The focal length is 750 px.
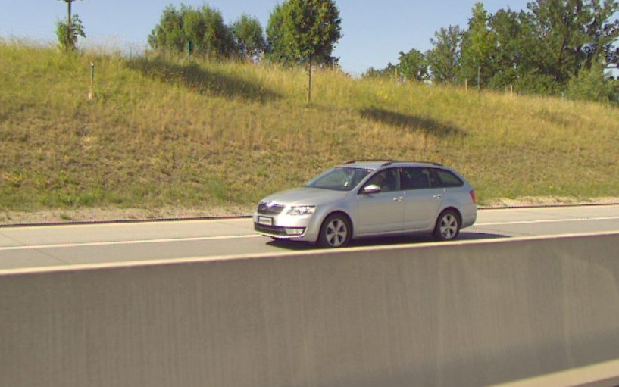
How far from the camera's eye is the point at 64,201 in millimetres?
18210

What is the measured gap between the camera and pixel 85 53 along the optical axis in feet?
92.1

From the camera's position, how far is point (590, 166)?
111 feet

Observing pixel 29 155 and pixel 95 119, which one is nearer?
pixel 29 155

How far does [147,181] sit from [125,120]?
149 inches

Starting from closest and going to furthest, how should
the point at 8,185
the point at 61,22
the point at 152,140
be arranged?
the point at 8,185
the point at 152,140
the point at 61,22

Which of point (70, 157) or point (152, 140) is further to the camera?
point (152, 140)

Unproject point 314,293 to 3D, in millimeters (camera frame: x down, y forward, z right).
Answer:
(527, 4172, 18)

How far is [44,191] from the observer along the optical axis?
60.2ft

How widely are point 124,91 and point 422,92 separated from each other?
655 inches

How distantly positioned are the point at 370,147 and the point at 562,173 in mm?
8972

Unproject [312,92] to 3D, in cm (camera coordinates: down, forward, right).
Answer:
(-423, 3221, 6)

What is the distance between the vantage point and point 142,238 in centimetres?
1287

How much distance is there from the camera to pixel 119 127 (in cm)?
2305

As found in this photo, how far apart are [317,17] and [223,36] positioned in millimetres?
24290

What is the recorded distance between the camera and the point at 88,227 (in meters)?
14.1

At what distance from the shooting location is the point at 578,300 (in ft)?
18.0

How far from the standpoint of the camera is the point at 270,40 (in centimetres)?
5473

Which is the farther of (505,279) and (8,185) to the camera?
(8,185)

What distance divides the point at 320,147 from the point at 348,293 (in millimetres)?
22471

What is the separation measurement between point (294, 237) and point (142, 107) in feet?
42.4

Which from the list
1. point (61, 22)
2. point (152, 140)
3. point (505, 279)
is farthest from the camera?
point (61, 22)

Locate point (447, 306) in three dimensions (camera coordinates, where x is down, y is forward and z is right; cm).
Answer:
(66, 472, 83)
